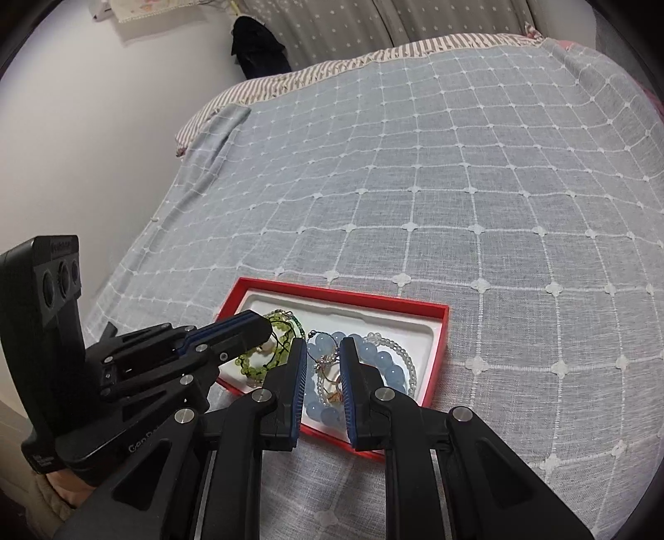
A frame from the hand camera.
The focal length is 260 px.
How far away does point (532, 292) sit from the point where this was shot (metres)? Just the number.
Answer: 0.160
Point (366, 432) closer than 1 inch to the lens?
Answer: nope
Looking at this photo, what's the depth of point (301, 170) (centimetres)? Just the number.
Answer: 46.8
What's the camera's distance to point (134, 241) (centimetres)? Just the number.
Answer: 69.9
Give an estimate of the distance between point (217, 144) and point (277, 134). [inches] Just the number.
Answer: 9.3
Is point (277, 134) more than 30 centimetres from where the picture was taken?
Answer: yep
